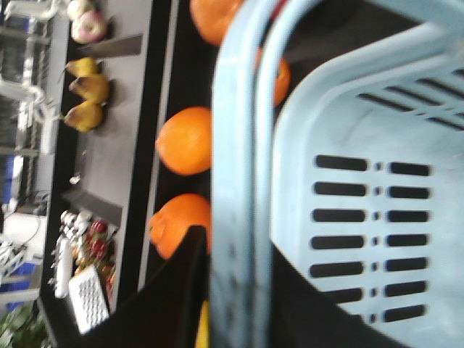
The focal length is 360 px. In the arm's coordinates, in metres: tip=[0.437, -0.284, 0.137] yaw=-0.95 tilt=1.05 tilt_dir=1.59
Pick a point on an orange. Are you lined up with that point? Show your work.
Orange: pixel (183, 144)
Where the gripper would land if it went straight down: (224, 248)
Gap right in the picture ~ -0.305 m
Gap up in the picture ~ 0.095 m
Picture right, in the arm's axes = (cos(yaw), sin(yaw)) = (cos(-0.95), sin(-0.95)) = (0.582, -0.813)
Picture up, in the arm's axes = (-sin(yaw), cos(yaw)) = (0.813, 0.582)
Move = gap right * picture right + gap up * picture up = -0.305 * (0.582, -0.813) + 0.095 * (0.813, 0.582) = (-0.100, 0.303) m
Goal = tip + move = (0.437, -0.284) + (-0.100, 0.303) = (0.337, 0.019) m
Length of the move = sqrt((-0.100)**2 + 0.303**2) = 0.319 m
Lined up (within 0.02 m)? 0.319 >= 0.02, so no
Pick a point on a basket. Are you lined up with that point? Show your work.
Basket: pixel (353, 184)
Where the gripper would land if it went straight down: (224, 248)
Gap right in the picture ~ -0.038 m (measured parallel to the ground, though from here the point appears right of the landing spot)
Gap up in the picture ~ 0.030 m
Picture right, in the arm's axes = (cos(yaw), sin(yaw)) = (cos(-0.95), sin(-0.95)) = (0.582, -0.813)
Picture up, in the arm's axes = (-sin(yaw), cos(yaw)) = (0.813, 0.582)
Move = gap right * picture right + gap up * picture up = -0.038 * (0.582, -0.813) + 0.030 * (0.813, 0.582) = (0.002, 0.048) m
Goal = tip + move = (0.437, -0.284) + (0.002, 0.048) = (0.439, -0.236) m
Length of the move = sqrt(0.002**2 + 0.048**2) = 0.048 m
Lined up (within 0.02 m)? 0.048 >= 0.02, so no
